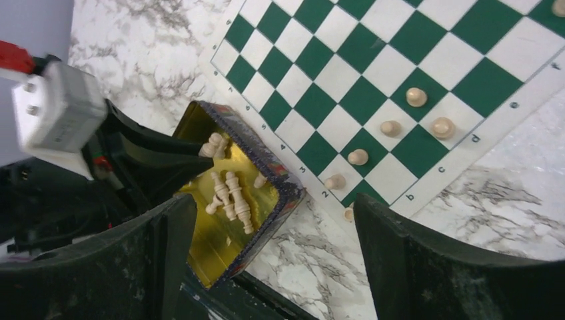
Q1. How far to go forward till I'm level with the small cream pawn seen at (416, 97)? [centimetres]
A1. That'd be 12.9 centimetres.

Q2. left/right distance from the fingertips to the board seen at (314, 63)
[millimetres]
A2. Around 40 millimetres right.

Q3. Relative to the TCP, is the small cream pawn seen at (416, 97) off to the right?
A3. Yes.

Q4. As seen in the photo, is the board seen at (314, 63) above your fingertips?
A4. Yes.

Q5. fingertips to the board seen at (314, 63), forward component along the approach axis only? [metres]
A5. I'd say 0.206 metres.

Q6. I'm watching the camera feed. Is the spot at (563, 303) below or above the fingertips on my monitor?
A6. In the picture, the spot at (563, 303) is below the fingertips.

